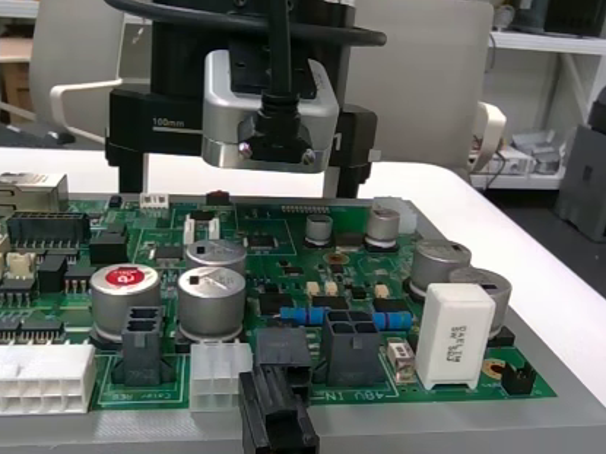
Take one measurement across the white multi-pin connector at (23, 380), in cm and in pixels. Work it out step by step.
True span ~ 1.5 cm
Edge pixels: (23, 346), (24, 413)
Apparent span = sqrt((24 - 23)**2 + (413 - 346)**2) = 67 px
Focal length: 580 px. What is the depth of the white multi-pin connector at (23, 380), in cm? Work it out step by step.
Distance = focal length * true span / apparent span = 580 * 1.5 / 67 = 13.0 cm
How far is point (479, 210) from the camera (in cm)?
73.4
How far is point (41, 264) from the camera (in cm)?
18.0
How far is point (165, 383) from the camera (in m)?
0.14
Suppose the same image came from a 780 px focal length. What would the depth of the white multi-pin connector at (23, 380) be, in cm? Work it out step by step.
Distance = focal length * true span / apparent span = 780 * 1.5 / 67 = 17.5 cm
